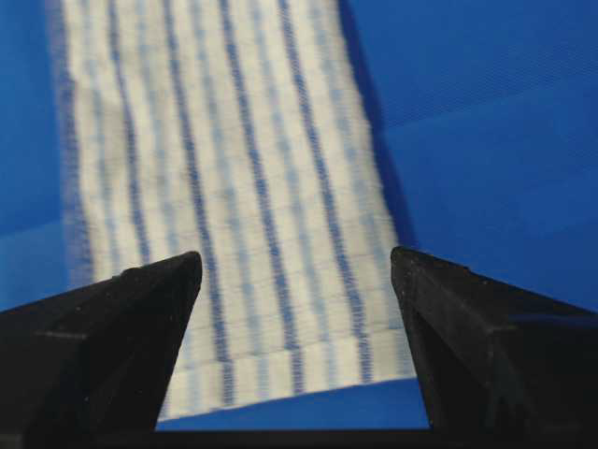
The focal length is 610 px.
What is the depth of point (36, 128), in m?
0.28
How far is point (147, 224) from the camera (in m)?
0.26
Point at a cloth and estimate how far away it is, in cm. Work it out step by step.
Location: (215, 128)
Edge pixels: (65, 215), (377, 174)
Span in pixels = √((377 - 65)² + (215 - 174)²) = 315 px
Actual span ≈ 13.7 cm
Depth = focal length × actual span / span in pixels = 610 × 13.7 / 315 = 26.5 cm
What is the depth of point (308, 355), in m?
0.23
